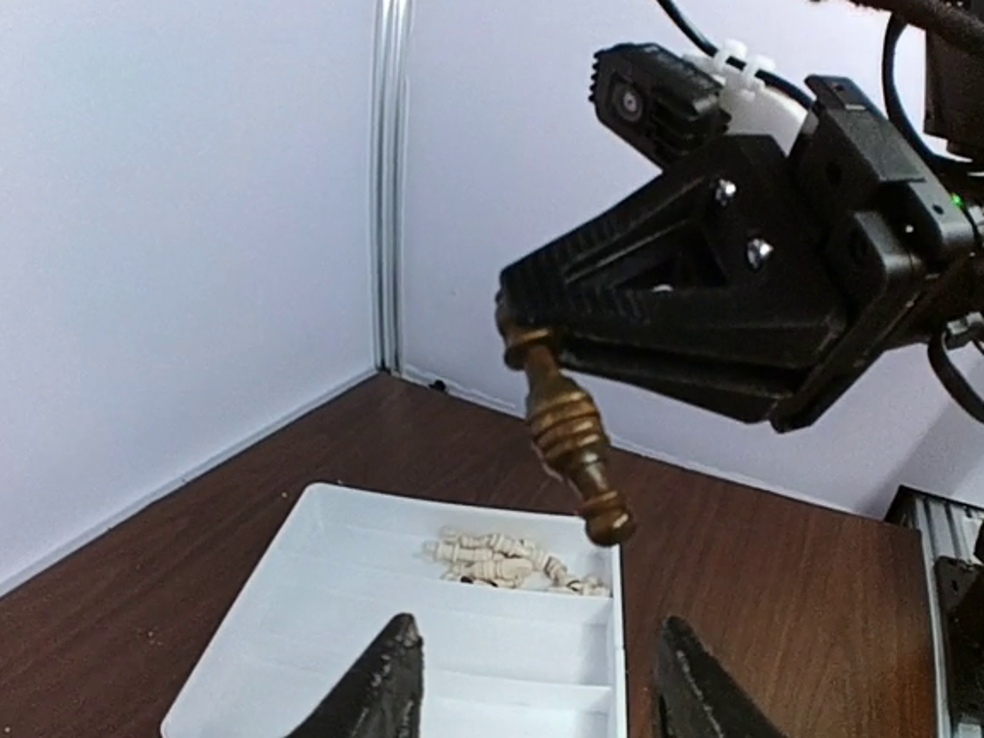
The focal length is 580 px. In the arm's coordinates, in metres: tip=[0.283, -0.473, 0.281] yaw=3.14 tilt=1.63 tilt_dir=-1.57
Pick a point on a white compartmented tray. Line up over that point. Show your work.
White compartmented tray: at (523, 661)
Where the gripper would land: below the image
Offset right in the image ≈ 0.004 m
Offset up in the image ≈ 0.194 m
Image right, in the arm's axes = (cos(yaw), sin(yaw)) = (cos(3.14), sin(3.14)) = (-1.000, 0.002)
Image up, in the arm's axes = (-sin(yaw), cos(yaw)) = (-0.002, -1.000)
Move = offset right * image right + offset up * image up = 0.004 * (-1.000, 0.002) + 0.194 * (-0.002, -1.000) = (-0.004, -0.194) m
New position = tip + move = (0.283, -0.473) + (-0.004, -0.194) = (0.279, -0.667) m
Length of the move = sqrt((-0.004)^2 + (-0.194)^2) = 0.194 m
Lined up before the move (within 0.02 m)? 0.194 >= 0.02, so no
